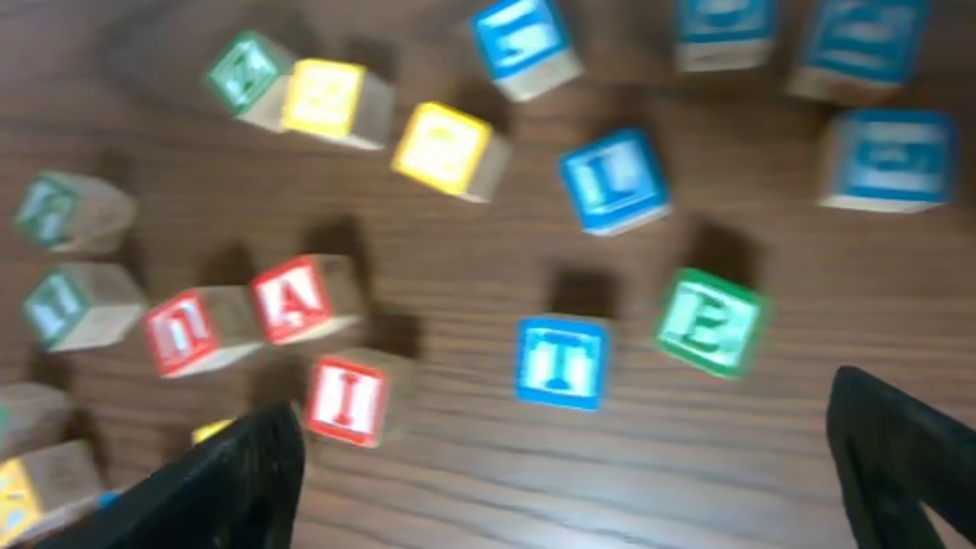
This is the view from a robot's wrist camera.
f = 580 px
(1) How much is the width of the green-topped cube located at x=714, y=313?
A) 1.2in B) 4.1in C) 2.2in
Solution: A
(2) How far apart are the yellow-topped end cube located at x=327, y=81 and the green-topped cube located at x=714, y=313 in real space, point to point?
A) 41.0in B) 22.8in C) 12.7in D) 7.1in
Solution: D
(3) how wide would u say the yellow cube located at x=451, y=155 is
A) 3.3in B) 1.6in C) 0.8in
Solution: B
